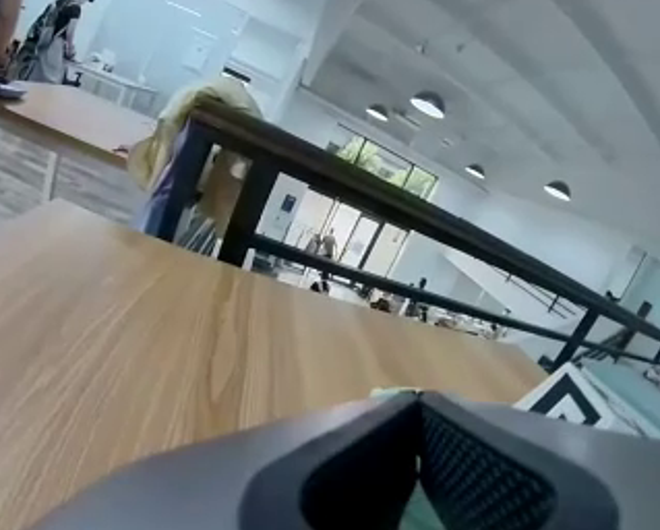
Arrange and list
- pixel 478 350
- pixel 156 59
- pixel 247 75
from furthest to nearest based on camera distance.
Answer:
pixel 247 75 > pixel 156 59 > pixel 478 350

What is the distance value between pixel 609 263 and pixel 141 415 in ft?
20.937

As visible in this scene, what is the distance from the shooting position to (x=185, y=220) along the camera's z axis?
70.8 cm

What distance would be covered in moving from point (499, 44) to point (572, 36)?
3.421 feet

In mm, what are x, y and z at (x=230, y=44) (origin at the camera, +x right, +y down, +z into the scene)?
(-1517, -2971, 3787)

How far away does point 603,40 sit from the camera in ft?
6.563

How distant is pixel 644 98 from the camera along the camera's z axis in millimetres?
2249

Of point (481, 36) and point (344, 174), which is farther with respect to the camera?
point (481, 36)

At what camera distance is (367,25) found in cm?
421.9

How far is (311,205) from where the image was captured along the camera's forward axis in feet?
20.932

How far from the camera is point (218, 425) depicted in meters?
0.288

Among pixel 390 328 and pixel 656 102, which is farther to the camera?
pixel 656 102

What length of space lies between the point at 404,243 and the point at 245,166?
20.609 feet

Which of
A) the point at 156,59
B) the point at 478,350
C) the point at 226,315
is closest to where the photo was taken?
the point at 226,315

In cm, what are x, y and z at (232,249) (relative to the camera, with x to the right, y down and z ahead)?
(-21.4, -3.2, 69.8)

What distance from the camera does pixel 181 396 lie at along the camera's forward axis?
299mm

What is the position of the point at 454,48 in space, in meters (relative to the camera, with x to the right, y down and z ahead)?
(1.690, -3.216, 3.707)

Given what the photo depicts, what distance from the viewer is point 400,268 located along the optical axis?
6796 millimetres

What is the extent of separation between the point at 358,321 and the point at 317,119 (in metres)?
6.229

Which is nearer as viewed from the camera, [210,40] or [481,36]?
[481,36]

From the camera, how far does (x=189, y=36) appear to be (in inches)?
140.27

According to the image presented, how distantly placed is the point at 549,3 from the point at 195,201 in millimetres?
3765

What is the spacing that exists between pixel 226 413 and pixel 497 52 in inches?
190.76
